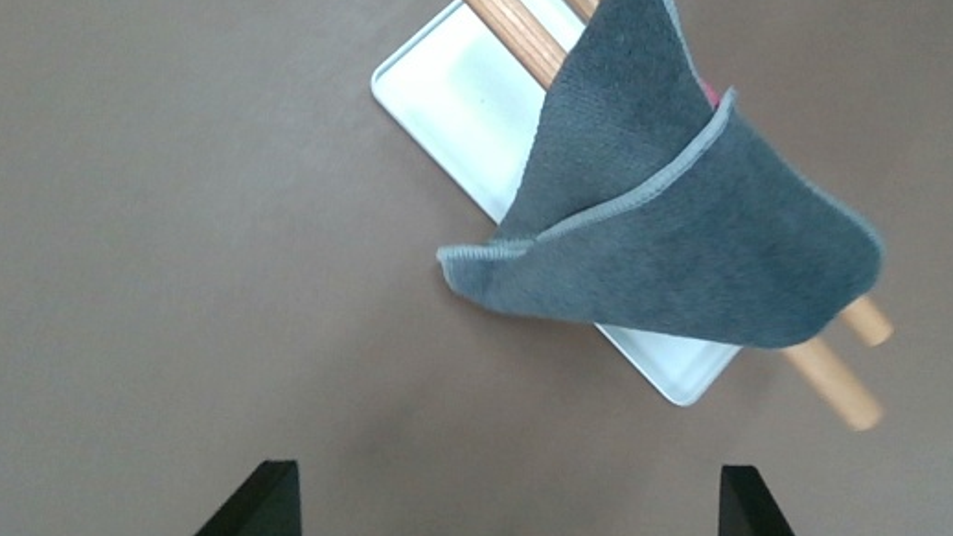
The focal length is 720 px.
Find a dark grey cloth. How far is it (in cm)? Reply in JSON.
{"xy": [655, 218], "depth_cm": 21.0}
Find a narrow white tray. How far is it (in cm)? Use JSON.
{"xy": [451, 85], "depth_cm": 36.1}
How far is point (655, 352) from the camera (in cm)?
37.9
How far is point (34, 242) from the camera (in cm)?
30.8
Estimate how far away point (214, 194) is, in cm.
32.9
